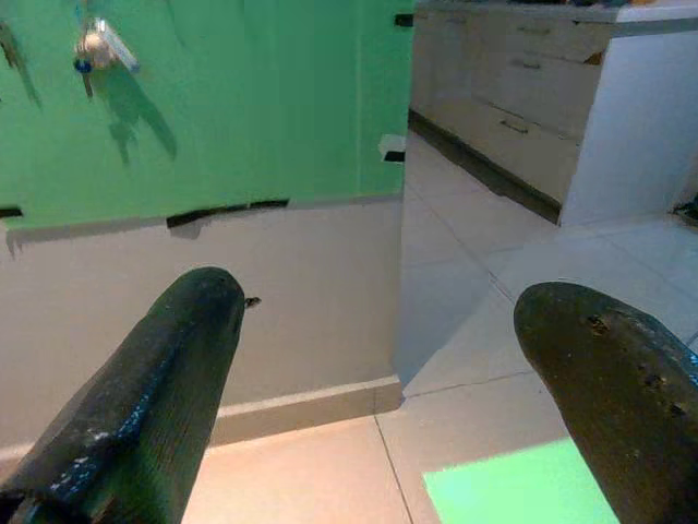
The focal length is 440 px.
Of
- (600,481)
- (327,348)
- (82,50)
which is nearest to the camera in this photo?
(600,481)

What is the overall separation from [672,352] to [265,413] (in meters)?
0.894

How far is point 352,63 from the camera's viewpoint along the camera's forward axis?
23.15 inches

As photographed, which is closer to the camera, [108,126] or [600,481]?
[600,481]

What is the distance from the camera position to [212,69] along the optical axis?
1.830ft

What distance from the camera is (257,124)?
23.74 inches

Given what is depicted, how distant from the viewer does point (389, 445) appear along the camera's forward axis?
0.879 meters

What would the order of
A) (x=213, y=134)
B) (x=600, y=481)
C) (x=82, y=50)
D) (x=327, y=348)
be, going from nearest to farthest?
1. (x=600, y=481)
2. (x=82, y=50)
3. (x=213, y=134)
4. (x=327, y=348)

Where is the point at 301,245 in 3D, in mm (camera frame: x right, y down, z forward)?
(-77, -19, 717)

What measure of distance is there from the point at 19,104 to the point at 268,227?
0.345 m

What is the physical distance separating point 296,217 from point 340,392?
0.400m

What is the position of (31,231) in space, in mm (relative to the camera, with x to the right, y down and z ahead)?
(-446, -35, 617)

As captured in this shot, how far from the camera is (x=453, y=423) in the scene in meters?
0.909

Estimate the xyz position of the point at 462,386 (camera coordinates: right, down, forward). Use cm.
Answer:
(25.2, 28.7, 97.5)

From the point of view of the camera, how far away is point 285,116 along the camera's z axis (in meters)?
0.604

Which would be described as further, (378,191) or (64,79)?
(378,191)

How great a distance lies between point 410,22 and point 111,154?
43.1 centimetres

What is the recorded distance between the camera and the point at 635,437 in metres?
0.068

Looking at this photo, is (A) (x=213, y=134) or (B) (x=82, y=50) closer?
(B) (x=82, y=50)

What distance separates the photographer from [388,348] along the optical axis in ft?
2.885

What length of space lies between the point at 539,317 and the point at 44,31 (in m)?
0.628

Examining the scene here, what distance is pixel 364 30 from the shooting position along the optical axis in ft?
1.868

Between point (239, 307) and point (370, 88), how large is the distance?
0.567 metres
